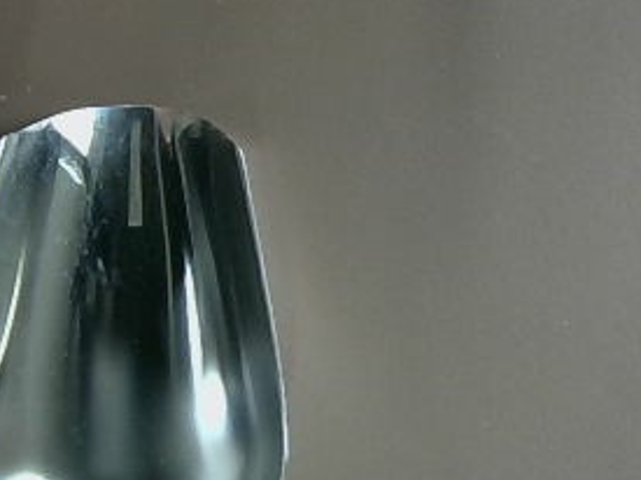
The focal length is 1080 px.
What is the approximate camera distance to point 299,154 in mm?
327

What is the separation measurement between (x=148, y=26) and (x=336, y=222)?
8.2cm

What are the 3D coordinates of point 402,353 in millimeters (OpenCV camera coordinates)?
(25, 34, 330)

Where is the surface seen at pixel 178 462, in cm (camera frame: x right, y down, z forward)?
(-3.9, 6.2, 30.9)

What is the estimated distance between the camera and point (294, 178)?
1.073ft

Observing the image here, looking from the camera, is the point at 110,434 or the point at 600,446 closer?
the point at 110,434

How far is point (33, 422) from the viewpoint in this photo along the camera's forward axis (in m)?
0.31

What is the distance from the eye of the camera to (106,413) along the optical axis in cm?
30.8

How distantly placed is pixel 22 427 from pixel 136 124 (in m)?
0.09

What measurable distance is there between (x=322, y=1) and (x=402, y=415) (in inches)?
5.05

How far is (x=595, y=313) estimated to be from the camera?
0.33 meters

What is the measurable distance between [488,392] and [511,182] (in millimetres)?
64

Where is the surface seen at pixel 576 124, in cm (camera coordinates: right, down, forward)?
(7.8, -3.5, 32.4)

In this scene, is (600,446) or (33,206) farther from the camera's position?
(600,446)

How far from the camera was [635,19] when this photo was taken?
0.32m

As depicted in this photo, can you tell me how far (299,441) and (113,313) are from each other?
0.229ft

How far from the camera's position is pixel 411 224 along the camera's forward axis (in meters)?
0.33

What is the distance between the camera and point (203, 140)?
0.31 meters

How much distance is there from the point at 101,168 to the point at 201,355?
0.06 meters

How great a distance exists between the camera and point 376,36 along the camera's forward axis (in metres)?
0.32
